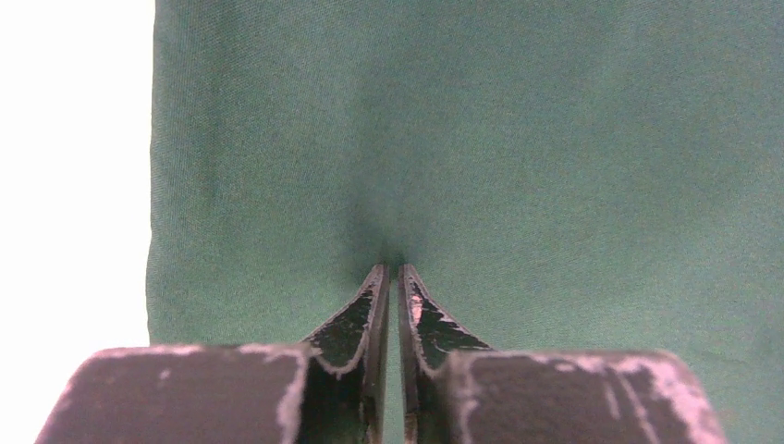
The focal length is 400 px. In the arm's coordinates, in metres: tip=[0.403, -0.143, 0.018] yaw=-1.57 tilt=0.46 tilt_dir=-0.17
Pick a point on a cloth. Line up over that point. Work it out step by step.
Cloth: at (523, 145)
Where the gripper would land: (392, 268)
Error right in the picture ≈ 0.045 m
Error up in the picture ≈ 0.046 m
Picture right, in the arm's axes = (cos(yaw), sin(yaw)) = (cos(-1.57), sin(-1.57)) = (0.001, -1.000)
Picture up, in the arm's axes = (-sin(yaw), cos(yaw)) = (1.000, 0.001)
Move = error right · picture right + error up · picture up = 0.045 · (0.001, -1.000) + 0.046 · (1.000, 0.001) = (0.046, -0.045) m
Target = tip + move = (0.403, -0.143) + (0.046, -0.045) = (0.449, -0.188) m
Distance to move = √(0.046² + (-0.045)²) = 0.064 m
Lined up before the move (within 0.02 m)? 0.064 ≥ 0.02, so no
